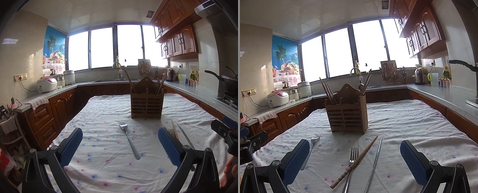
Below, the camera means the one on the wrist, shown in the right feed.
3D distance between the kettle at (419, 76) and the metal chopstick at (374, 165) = 1.434 m
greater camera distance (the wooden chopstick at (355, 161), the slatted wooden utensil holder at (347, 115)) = The slatted wooden utensil holder
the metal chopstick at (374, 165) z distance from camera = 0.209 m
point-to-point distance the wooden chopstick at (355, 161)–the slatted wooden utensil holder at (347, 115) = 0.187 m
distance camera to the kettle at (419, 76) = 1.319 m
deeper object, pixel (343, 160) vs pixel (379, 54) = Pixel (379, 54)
